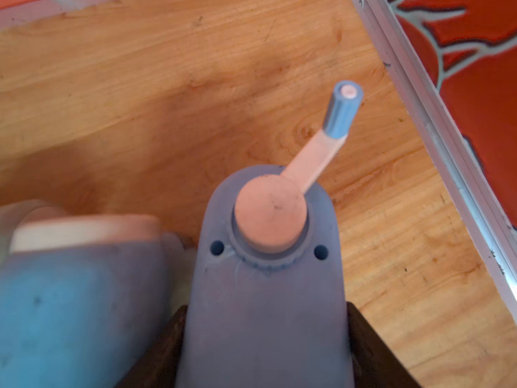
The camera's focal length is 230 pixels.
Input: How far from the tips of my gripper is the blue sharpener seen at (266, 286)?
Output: 2.1 centimetres, roughly.
